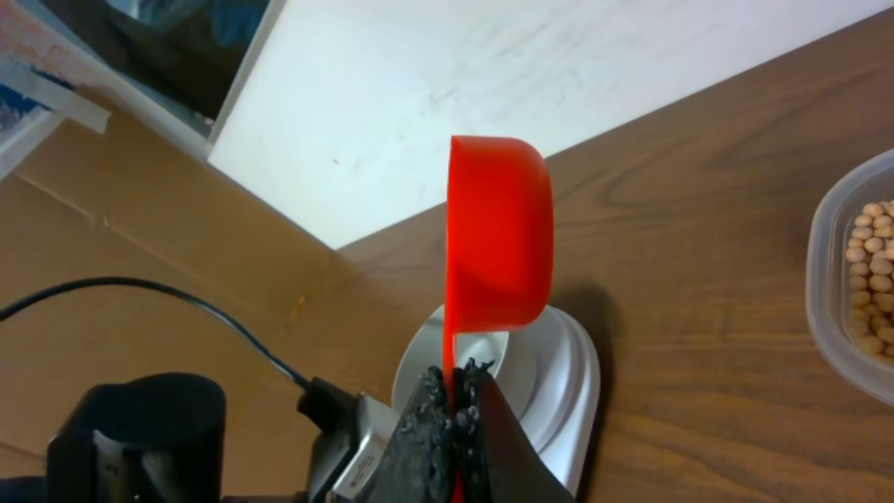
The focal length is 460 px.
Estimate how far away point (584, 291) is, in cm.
38.8
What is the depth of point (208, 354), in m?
0.933
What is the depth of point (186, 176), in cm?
96.7
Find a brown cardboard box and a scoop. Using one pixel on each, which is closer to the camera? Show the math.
Brown cardboard box: pixel (116, 208), depth ≈ 88.6 cm
Scoop: pixel (497, 182), depth ≈ 9.6 cm
Depths: 9.6 < 88.6
Answer: scoop
